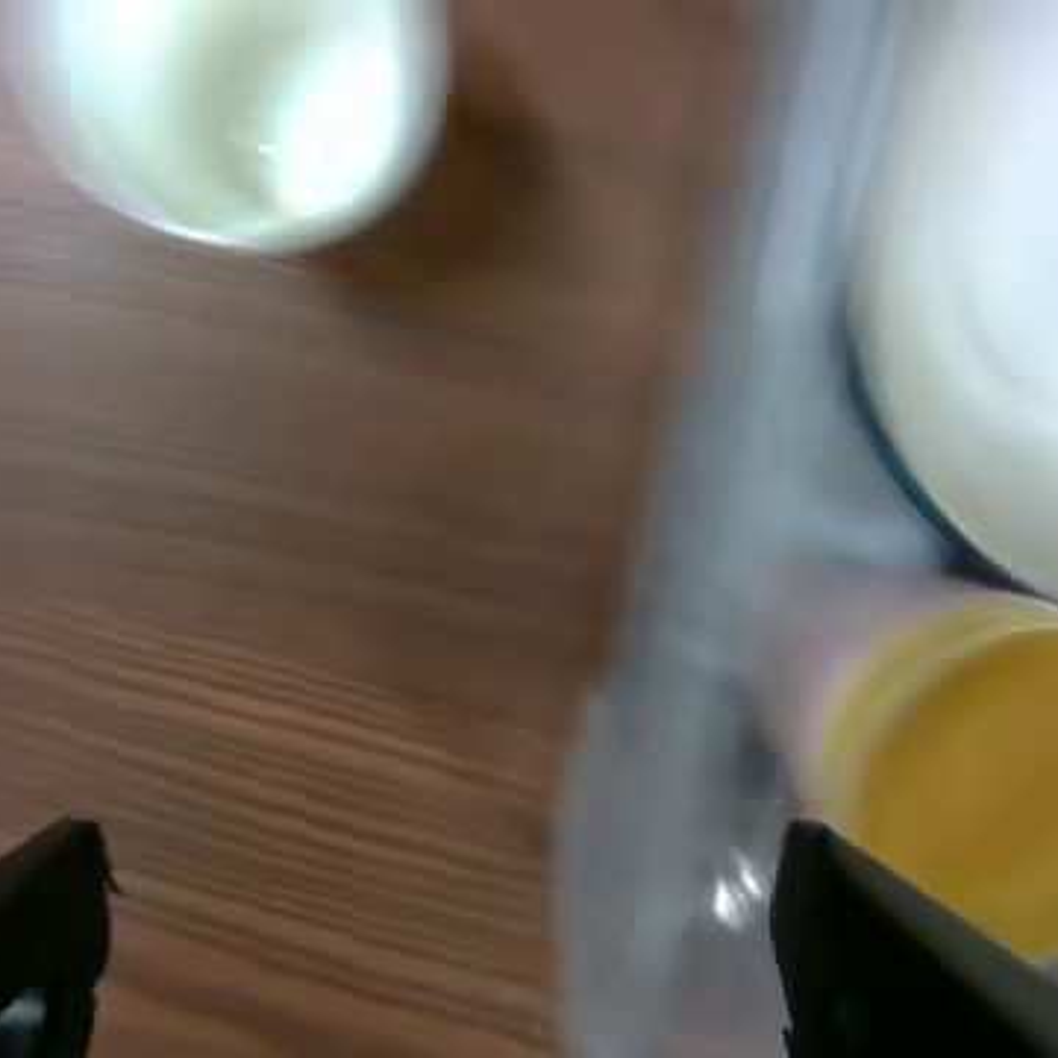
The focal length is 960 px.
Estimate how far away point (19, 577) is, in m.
0.298
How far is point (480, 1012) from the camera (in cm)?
33.1
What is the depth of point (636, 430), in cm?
28.3
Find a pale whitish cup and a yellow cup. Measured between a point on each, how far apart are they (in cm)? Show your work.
Pale whitish cup: pixel (227, 104), depth ≈ 24.7 cm
Yellow cup: pixel (1021, 765), depth ≈ 17.5 cm
Difference across the image ≈ 22.5 cm
Depth difference = 24.7 − 17.5 = 7.2 cm
Straight-line distance = √(difference across the image² + depth difference²) = √(22.5² + 7.2²) = 23.6 cm
